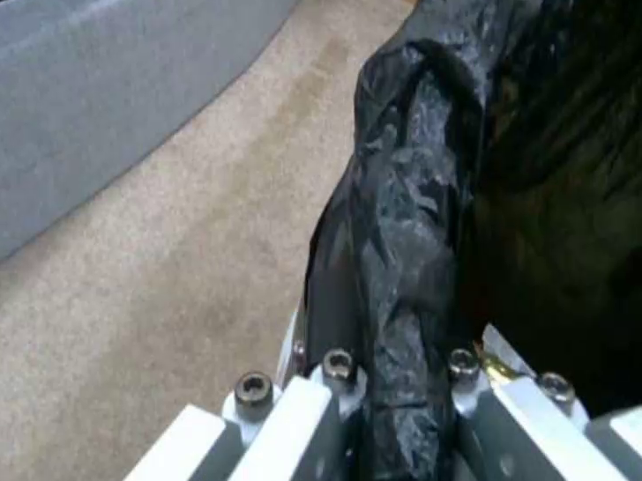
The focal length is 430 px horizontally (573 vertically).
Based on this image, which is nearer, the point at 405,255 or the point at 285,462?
the point at 285,462

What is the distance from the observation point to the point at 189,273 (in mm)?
506

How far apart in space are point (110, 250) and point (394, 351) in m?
0.481

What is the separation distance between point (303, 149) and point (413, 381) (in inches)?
22.19

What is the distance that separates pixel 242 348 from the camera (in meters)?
0.473

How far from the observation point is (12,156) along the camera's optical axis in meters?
0.426

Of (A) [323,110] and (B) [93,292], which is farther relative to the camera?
(A) [323,110]

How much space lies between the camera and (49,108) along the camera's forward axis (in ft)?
1.433

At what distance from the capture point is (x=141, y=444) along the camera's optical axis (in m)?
0.405

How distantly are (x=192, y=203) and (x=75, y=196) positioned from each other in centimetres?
13.2

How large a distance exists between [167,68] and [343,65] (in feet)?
1.059

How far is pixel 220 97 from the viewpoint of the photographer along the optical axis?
662 millimetres

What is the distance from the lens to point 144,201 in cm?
54.6

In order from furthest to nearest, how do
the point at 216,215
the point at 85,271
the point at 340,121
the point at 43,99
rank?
the point at 340,121, the point at 216,215, the point at 85,271, the point at 43,99

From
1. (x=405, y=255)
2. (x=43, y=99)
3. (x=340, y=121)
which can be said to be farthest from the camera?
(x=340, y=121)

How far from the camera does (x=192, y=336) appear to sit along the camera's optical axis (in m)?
0.470

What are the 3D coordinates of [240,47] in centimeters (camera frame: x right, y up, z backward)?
(-12.1, 21.9, -65.9)

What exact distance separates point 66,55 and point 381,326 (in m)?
0.448

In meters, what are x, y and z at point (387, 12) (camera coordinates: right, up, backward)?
(0.134, 0.342, -0.867)

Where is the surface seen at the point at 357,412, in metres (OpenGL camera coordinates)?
(0.009, -0.030, -0.100)

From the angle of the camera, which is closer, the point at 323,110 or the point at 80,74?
the point at 80,74

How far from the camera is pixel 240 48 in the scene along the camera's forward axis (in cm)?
66.1

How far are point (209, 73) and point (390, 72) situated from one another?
54.1 centimetres
